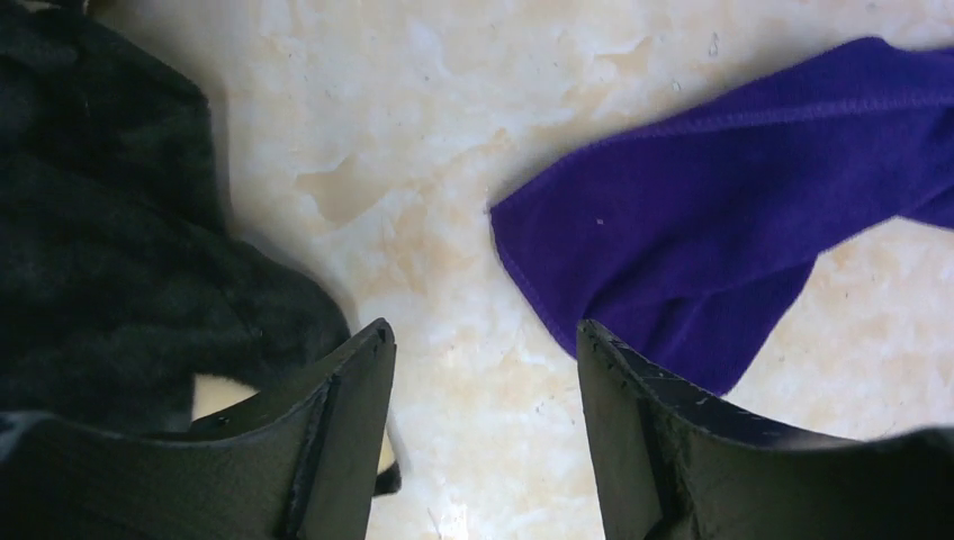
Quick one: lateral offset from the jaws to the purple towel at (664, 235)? 9cm to the right
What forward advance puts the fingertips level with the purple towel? 9cm
